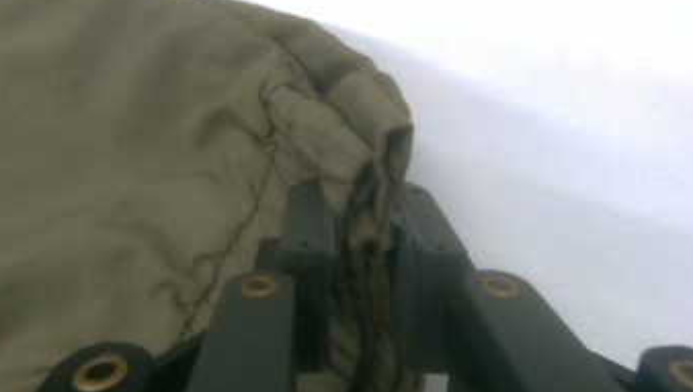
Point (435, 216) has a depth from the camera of 9 cm.
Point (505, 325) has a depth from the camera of 6 cm.
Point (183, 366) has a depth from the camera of 6 cm.
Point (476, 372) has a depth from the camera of 6 cm.
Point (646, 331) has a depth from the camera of 12 cm.
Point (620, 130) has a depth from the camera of 14 cm.
